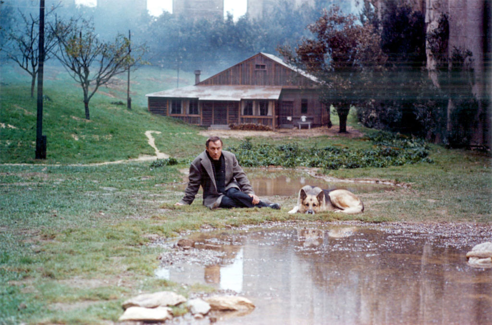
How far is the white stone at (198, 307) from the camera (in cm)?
425.0
